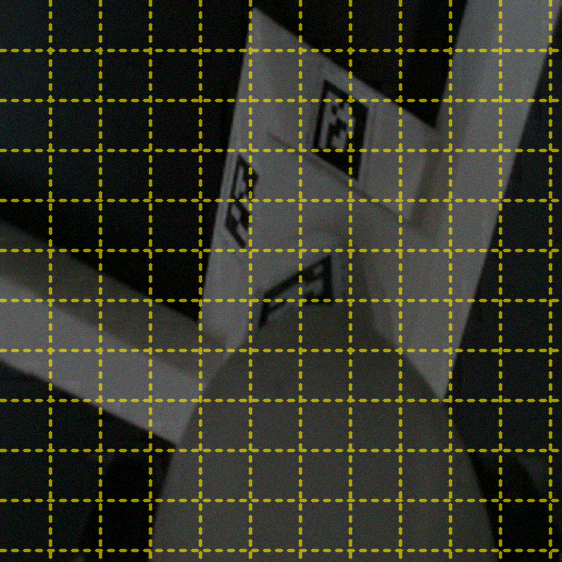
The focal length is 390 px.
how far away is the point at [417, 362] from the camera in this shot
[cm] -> 17.1cm
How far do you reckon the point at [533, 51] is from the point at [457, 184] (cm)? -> 3.6cm
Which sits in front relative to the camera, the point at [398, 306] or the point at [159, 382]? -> the point at [398, 306]
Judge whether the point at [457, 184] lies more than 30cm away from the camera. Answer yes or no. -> no
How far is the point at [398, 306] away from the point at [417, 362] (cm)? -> 4.9cm
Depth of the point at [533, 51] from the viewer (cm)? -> 14.4cm
